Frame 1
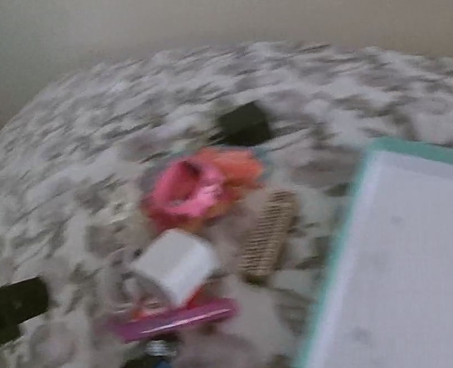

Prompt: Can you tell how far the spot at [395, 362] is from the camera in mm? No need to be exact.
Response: ~163 mm.

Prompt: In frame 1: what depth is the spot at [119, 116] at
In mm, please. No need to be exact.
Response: ~506 mm.

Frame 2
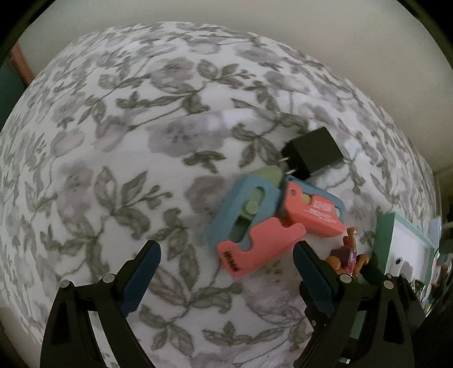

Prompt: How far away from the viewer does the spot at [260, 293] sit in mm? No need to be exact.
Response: ~134 mm.

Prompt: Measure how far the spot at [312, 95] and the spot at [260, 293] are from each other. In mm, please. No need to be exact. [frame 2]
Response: ~257 mm.

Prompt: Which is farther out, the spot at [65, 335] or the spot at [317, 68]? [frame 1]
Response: The spot at [317, 68].

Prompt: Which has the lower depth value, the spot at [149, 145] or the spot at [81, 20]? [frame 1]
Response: The spot at [149, 145].

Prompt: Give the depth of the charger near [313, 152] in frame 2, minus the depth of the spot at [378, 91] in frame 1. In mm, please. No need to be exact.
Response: -228 mm.

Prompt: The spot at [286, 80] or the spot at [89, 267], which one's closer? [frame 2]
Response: The spot at [89, 267].

